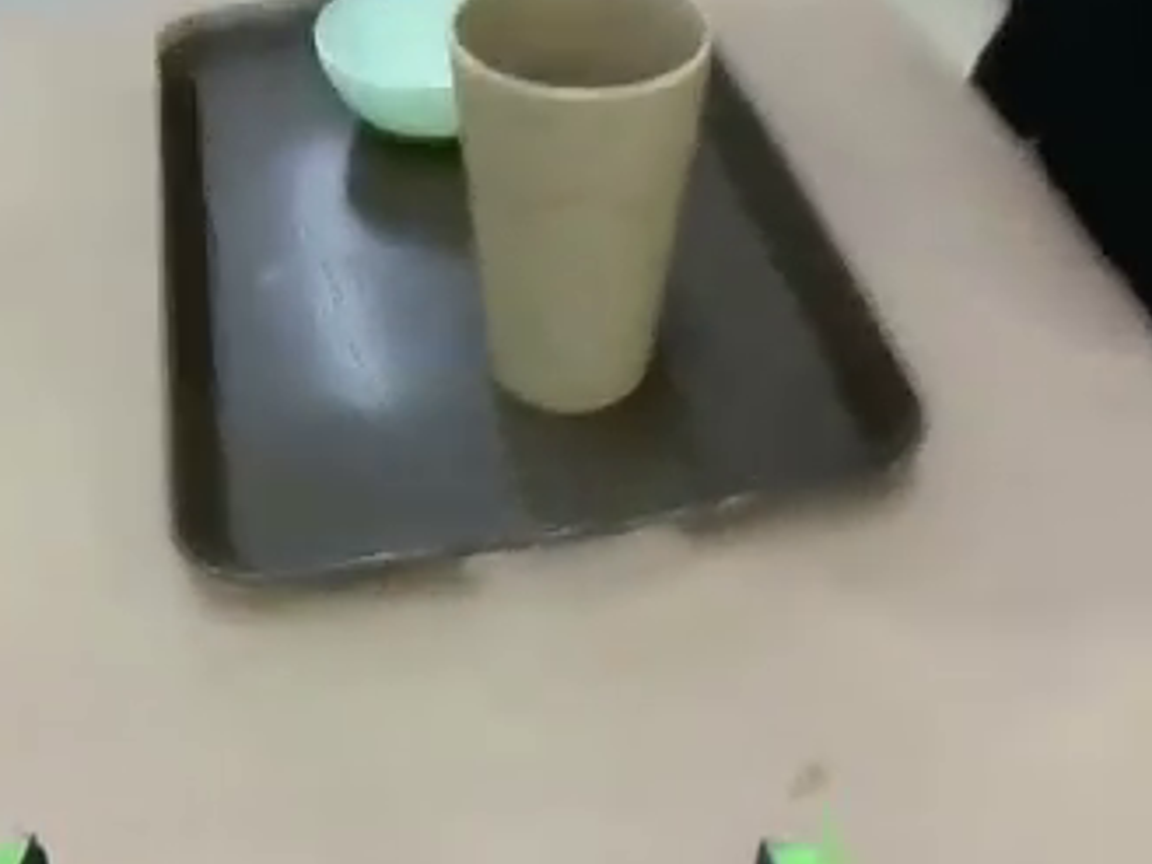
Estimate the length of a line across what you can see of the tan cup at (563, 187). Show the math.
Real size ≈ 7.2 cm
Edges: (470, 187), (684, 187)
Size in pixels = 684 - 470 = 214 px
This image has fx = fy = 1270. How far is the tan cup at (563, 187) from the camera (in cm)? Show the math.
Depth = focal length × real size / size in pixels = 1270 × 7.2 / 214 = 42.7 cm
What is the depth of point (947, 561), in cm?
44.2
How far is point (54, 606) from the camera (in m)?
0.47
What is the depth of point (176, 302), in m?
0.53
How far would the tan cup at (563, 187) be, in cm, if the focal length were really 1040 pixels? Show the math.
Depth = focal length × real size / size in pixels = 1040 × 7.2 / 214 = 35.0 cm
